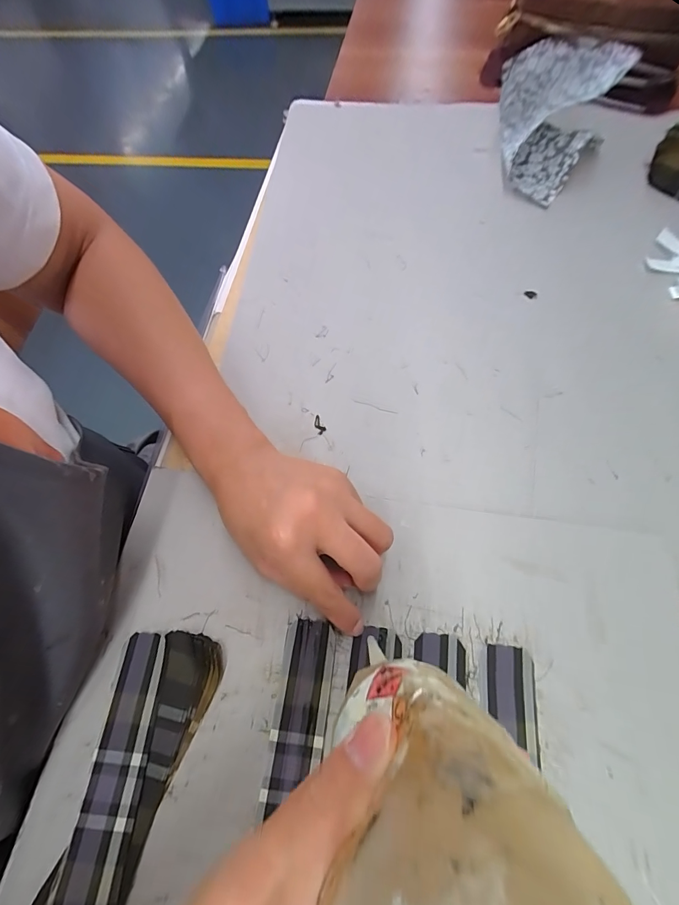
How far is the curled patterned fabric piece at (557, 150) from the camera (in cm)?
38.4
